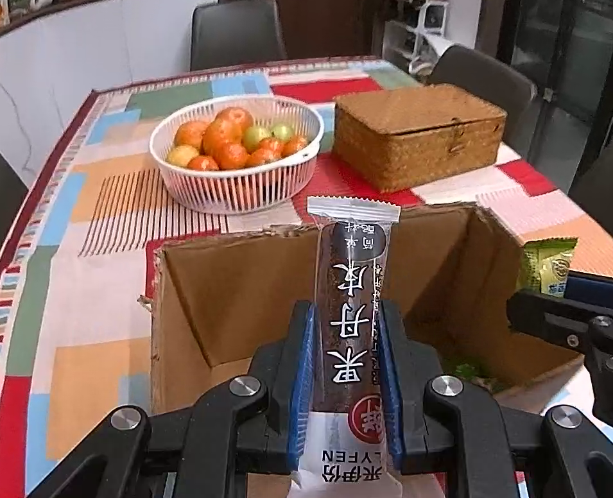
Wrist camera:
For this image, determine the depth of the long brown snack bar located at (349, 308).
5 inches
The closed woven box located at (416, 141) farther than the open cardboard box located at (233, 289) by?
9 inches
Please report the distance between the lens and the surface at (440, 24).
73 inches
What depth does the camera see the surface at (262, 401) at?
3 inches
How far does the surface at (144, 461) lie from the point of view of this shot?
3 inches
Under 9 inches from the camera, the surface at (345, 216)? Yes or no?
yes
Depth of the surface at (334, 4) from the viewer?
82 inches
